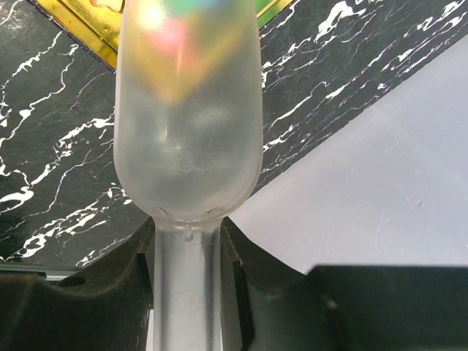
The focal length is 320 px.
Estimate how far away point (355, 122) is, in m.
0.51
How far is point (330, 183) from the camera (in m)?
0.52
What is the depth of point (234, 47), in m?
0.11
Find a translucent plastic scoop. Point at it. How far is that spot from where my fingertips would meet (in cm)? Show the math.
Where the fingertips would meet: pixel (188, 219), depth ≈ 14.9 cm
Translucent plastic scoop: pixel (189, 135), depth ≈ 10.9 cm
Ahead = object depth - fingertip depth = 10.9 - 14.9 = -4.0 cm
Right of the fingertips ≈ 0.1 cm
Down from the fingertips ≈ -3.4 cm
Distance = sqrt(ahead^2 + right^2 + down^2) = sqrt((-4.0)^2 + 0.1^2 + (-3.4)^2) = 5.3 cm
